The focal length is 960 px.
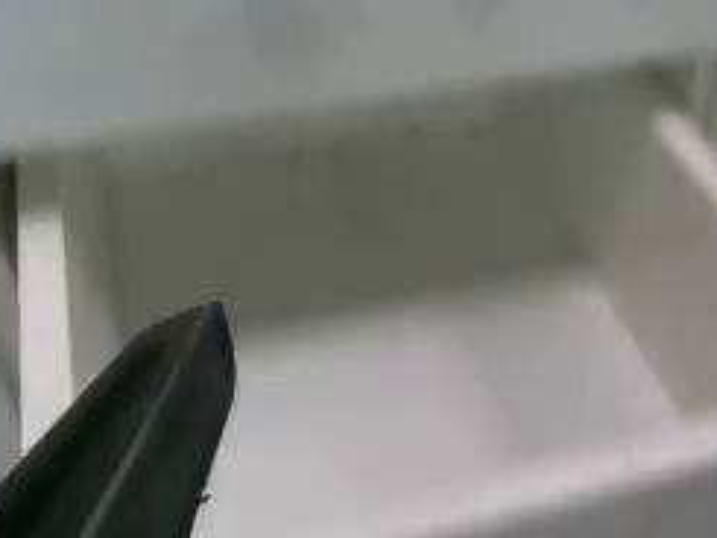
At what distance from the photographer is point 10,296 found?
42.0 centimetres

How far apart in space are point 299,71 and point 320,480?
8.38 inches

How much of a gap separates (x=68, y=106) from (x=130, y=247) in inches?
9.73

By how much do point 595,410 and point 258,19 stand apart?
0.281 metres

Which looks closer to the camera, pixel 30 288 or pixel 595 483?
pixel 595 483

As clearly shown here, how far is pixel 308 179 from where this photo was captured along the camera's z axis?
658mm

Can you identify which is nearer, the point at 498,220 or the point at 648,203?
the point at 648,203

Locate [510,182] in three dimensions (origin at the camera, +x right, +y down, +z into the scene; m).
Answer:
(0.105, -0.059, 0.655)

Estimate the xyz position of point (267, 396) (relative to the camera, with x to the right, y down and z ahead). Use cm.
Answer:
(-4.7, 6.9, 52.0)

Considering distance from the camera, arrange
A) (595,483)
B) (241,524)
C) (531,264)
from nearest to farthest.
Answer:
1. (595,483)
2. (241,524)
3. (531,264)

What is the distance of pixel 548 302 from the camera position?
1.858ft

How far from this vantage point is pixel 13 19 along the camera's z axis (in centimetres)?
34.4

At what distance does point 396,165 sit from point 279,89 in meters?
0.291

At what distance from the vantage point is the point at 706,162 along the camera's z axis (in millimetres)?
441

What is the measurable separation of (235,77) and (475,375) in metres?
0.230

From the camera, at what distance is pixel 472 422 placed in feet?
1.687

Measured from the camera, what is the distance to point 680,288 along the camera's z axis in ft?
1.539

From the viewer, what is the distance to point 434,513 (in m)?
0.266

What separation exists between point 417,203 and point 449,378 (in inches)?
5.87

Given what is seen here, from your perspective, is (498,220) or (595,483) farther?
(498,220)

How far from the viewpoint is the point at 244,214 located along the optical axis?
0.630 m

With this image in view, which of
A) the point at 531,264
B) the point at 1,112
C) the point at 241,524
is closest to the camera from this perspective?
the point at 1,112

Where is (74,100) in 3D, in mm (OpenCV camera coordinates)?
(-99, -59, 369)
